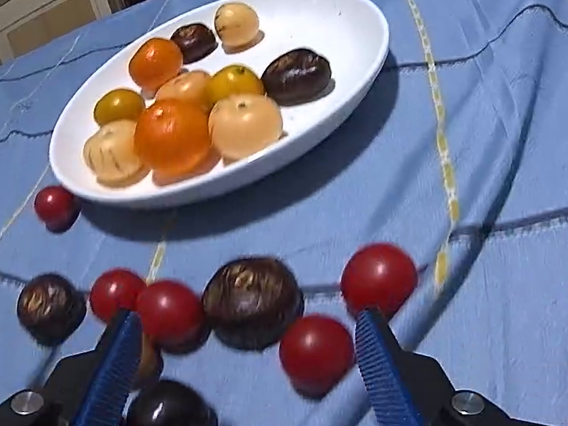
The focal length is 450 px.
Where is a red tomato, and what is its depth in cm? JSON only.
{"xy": [315, 352], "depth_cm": 15.2}
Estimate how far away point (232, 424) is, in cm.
16.7
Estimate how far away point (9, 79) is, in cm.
61.6
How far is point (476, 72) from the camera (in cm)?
24.1
